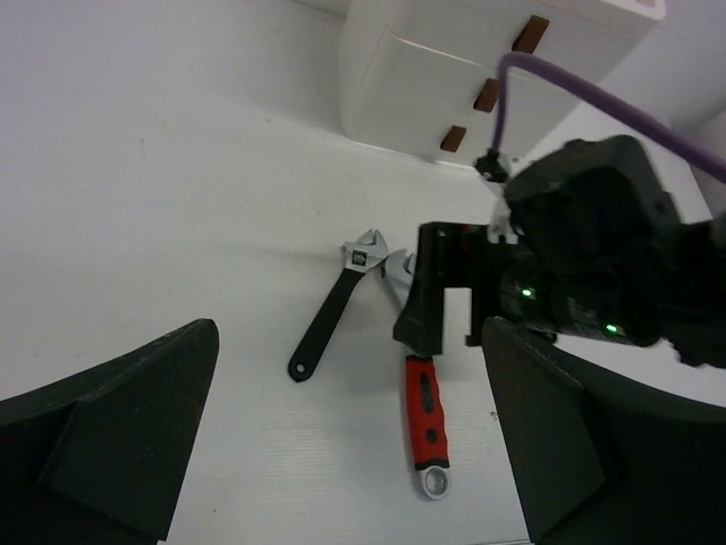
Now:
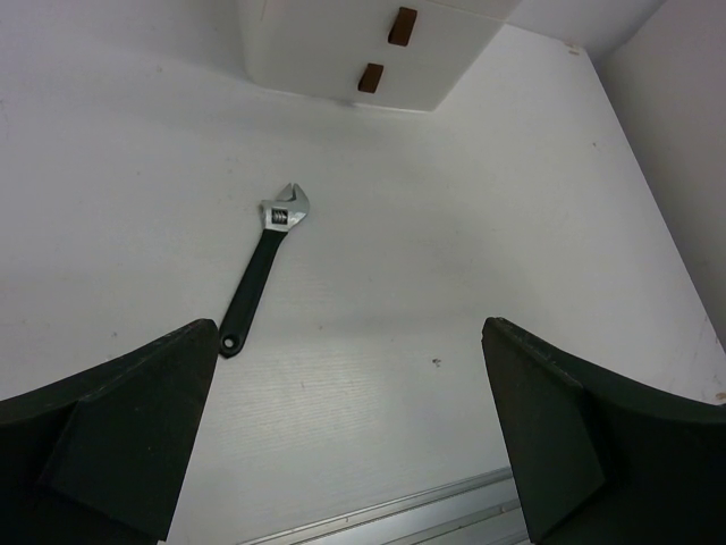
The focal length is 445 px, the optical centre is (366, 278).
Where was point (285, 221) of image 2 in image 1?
[363, 263]
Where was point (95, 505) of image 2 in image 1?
on the gripper
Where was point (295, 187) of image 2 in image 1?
[376, 233]
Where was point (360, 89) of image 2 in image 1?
[442, 148]
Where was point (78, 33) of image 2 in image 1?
[208, 89]
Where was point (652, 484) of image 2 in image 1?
on the gripper
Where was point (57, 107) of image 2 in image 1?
[183, 148]
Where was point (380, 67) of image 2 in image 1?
[463, 129]
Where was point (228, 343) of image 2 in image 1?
[300, 368]
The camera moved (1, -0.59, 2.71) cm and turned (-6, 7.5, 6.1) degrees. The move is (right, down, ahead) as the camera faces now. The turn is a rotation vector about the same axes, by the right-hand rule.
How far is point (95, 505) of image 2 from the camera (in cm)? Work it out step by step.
In image 1: it moves with the camera, so can't triangulate
Depth by eye: about 8.4 cm
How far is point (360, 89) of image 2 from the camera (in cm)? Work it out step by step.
In image 1: (442, 148)
Lens distortion: small
Corrected for the turn = (442, 148) rotated by (6, -7.5, -6.1) degrees = (368, 93)
Disparity in x = 368 - 360 = 8 px, too small to triangulate
Depth by eye: about 52.4 cm
